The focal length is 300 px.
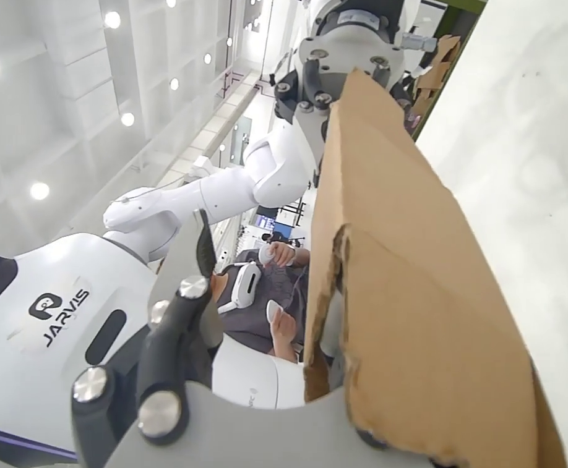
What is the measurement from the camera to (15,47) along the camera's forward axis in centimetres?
317.0

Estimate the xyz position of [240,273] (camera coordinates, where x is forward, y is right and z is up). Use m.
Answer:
(1.043, -0.161, -0.134)

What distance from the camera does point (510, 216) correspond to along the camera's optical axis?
11.13 inches

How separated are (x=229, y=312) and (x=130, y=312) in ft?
2.204

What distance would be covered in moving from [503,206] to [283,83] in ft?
0.874

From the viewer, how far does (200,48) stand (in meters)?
6.037

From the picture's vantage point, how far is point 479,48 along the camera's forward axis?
1.247 ft

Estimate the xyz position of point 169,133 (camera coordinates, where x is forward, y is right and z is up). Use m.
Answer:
(5.946, -2.432, 2.121)

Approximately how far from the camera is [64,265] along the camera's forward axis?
390mm

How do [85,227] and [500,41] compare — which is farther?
[85,227]

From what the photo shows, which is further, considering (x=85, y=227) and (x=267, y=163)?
(x=85, y=227)

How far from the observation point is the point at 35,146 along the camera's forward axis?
3.879 metres

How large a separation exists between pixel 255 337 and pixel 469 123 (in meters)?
0.871

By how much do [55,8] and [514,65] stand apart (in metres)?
5.243

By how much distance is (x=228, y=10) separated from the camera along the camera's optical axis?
20.882 ft

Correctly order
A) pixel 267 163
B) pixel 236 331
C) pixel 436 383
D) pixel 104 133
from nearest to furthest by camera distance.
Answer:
pixel 436 383, pixel 267 163, pixel 236 331, pixel 104 133

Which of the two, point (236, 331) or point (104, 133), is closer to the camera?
point (236, 331)

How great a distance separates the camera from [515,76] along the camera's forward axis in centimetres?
30.2

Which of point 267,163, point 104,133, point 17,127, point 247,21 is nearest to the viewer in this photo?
point 267,163

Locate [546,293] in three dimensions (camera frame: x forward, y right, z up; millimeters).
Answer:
(229, 212, -49)

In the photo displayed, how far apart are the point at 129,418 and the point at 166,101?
22.069ft

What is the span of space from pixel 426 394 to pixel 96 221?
594.0 centimetres

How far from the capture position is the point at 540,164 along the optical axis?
0.830ft
